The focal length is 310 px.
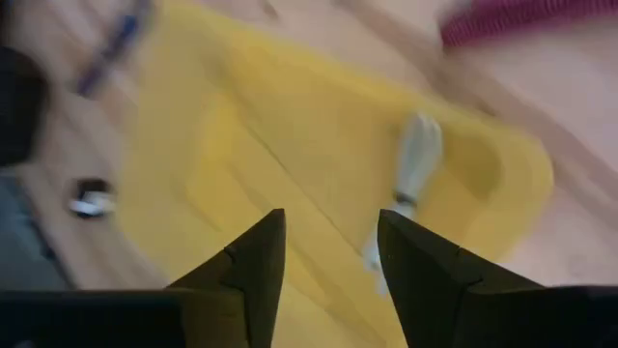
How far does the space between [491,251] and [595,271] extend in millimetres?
50

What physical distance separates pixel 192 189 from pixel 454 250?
280 millimetres

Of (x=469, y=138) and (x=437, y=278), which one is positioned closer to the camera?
(x=437, y=278)

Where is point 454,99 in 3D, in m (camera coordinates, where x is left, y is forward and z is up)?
(-0.091, 0.194, 0.045)

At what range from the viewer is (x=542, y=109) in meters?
0.17

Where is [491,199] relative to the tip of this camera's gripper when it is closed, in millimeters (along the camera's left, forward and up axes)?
(-102, 81, 2)

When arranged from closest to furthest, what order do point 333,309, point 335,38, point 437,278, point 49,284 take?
point 437,278 → point 335,38 → point 333,309 → point 49,284

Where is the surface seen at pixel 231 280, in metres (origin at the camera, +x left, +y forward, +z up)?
(0.015, 0.061, -0.021)

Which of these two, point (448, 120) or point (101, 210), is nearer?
point (448, 120)

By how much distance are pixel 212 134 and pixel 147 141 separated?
0.312 feet

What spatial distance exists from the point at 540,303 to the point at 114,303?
0.05 m

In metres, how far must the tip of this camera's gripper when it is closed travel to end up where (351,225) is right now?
0.13

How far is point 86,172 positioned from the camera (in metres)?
0.40

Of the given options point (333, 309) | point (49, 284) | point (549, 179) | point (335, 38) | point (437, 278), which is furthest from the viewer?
point (49, 284)

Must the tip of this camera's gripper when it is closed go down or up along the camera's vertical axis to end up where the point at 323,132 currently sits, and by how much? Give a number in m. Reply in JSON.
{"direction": "up", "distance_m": 0.048}

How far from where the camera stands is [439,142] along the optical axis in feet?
0.66

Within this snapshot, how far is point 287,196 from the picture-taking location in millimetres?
259

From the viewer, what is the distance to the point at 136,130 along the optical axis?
343mm

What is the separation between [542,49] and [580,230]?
10.2 cm

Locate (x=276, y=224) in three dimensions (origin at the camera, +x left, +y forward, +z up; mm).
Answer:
(9, 91, -15)

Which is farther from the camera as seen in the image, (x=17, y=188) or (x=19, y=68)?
(x=17, y=188)

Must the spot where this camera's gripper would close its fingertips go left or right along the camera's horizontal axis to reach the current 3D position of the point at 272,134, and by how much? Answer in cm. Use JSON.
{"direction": "left", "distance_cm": 3.9}

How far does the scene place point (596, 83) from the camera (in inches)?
6.41

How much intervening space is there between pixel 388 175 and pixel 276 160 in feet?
0.30

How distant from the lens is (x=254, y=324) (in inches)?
2.65

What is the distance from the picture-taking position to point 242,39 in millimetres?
265

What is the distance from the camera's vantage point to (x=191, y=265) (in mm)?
322
